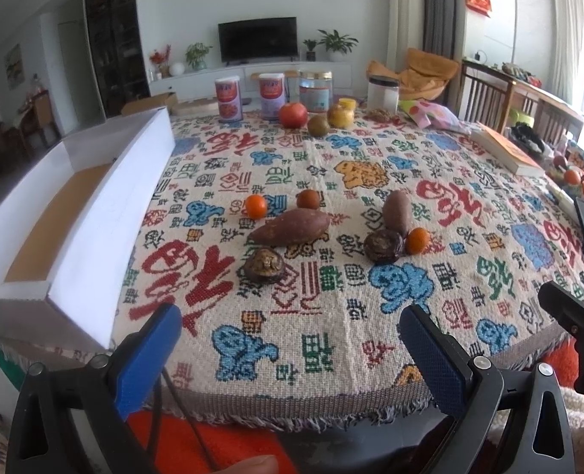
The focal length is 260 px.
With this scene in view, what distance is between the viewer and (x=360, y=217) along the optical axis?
344 mm

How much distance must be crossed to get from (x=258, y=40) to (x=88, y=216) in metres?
3.003

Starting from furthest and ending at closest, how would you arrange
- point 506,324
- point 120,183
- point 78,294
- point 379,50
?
1. point 379,50
2. point 120,183
3. point 506,324
4. point 78,294

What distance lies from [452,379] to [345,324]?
173 mm

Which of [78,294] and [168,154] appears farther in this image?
[168,154]

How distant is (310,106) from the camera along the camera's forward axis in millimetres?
613

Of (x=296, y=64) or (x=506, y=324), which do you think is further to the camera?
(x=296, y=64)

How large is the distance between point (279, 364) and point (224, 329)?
0.207 feet

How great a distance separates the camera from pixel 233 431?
0.621ft

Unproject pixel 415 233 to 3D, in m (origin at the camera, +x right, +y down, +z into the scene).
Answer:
(0.141, -0.003, 0.281)

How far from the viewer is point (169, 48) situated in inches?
88.82

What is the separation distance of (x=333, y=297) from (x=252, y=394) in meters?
0.122

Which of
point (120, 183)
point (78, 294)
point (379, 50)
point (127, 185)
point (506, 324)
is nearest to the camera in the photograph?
point (78, 294)

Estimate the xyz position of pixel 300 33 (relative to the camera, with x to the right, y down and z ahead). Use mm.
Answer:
(106, -2238, 2266)

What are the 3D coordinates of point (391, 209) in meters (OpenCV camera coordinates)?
(0.123, -0.034, 0.310)

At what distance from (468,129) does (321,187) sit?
1.870ft

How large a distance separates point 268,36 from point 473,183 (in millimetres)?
2870

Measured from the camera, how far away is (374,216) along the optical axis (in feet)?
1.139

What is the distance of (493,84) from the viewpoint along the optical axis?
1.448 m

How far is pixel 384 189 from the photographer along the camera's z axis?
1.296ft

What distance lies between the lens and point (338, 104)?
0.565m

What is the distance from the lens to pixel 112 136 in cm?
46.3

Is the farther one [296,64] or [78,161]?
[296,64]
